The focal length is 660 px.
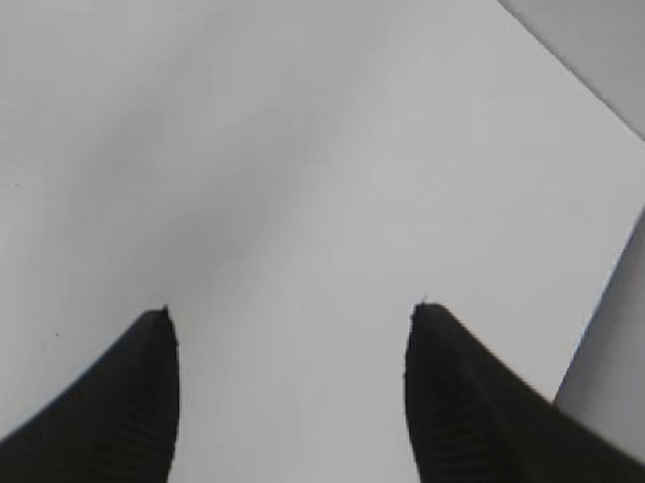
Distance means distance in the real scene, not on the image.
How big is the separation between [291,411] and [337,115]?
18.1 centimetres

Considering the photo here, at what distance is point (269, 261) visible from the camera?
38.8 centimetres

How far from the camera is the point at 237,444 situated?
389 millimetres

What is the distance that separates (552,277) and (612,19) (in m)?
0.18

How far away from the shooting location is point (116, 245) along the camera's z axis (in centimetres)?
35.0

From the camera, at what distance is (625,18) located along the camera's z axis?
0.42 metres

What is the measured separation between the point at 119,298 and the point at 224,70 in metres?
0.14

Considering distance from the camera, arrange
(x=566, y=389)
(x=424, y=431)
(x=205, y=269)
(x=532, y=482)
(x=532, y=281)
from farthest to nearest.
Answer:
1. (x=566, y=389)
2. (x=532, y=281)
3. (x=205, y=269)
4. (x=424, y=431)
5. (x=532, y=482)

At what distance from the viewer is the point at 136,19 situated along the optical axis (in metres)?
0.34

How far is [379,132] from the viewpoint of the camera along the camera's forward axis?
411 millimetres

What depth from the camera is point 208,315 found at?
37.5cm

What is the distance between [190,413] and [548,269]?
0.879 feet

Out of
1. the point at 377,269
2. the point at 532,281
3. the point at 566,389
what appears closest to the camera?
the point at 377,269

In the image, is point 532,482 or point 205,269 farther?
point 205,269

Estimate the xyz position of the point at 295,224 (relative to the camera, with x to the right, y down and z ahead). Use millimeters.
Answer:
(-16, -10, 392)

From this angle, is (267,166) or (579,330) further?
(579,330)

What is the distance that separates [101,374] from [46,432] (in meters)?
0.01

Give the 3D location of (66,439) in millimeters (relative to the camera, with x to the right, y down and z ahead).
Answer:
(-30, 23, 77)

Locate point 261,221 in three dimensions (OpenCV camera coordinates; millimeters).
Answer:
(-35, -12, 383)

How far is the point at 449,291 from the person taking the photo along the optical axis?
443 millimetres

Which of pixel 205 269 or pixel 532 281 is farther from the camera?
pixel 532 281

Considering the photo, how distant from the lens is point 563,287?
0.48 m

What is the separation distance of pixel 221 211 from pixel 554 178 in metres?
0.24
